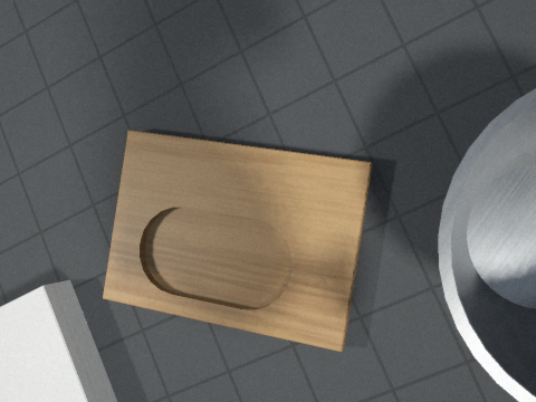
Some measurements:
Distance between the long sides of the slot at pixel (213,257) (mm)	38
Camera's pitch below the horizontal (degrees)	74
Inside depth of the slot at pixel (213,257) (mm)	4
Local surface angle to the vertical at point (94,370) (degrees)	0
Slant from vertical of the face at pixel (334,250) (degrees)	90
